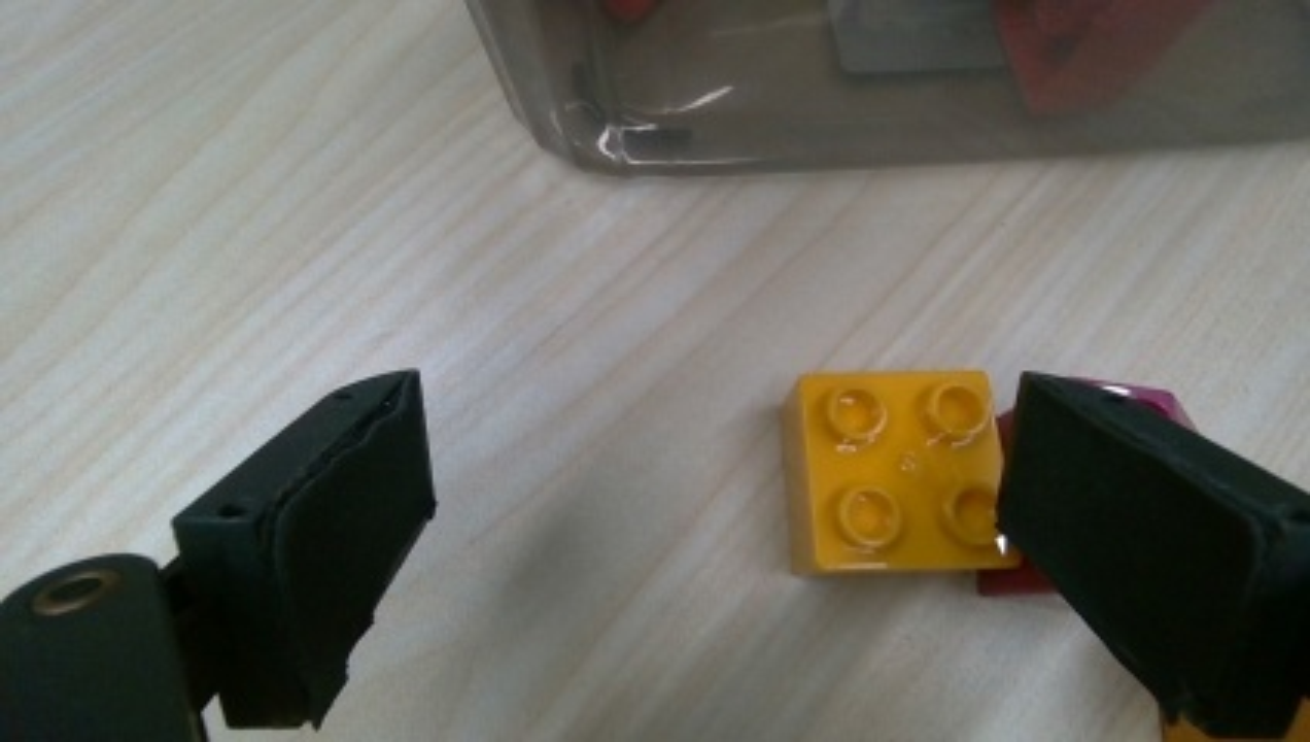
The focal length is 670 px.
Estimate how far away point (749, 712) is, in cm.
11.2
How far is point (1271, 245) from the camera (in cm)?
14.0
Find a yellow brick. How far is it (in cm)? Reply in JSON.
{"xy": [888, 434], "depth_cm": 10.7}
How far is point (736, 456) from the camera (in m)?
0.126
